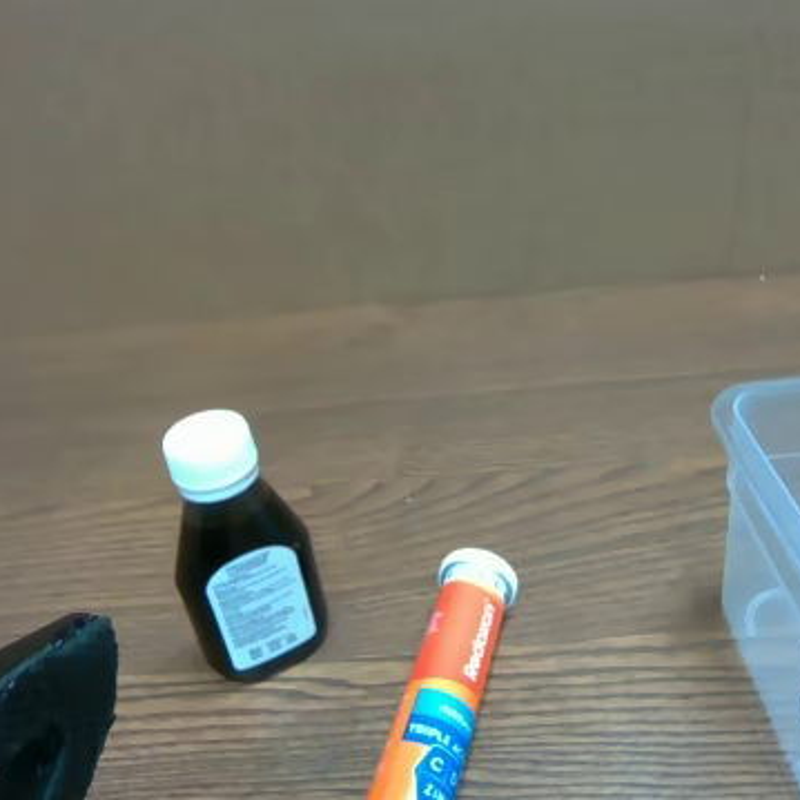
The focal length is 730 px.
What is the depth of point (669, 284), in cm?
60.2
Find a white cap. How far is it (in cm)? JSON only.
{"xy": [212, 455], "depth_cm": 25.2}
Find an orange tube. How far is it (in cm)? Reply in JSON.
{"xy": [451, 709], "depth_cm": 24.6}
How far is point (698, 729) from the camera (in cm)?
26.1
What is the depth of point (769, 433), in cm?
26.3
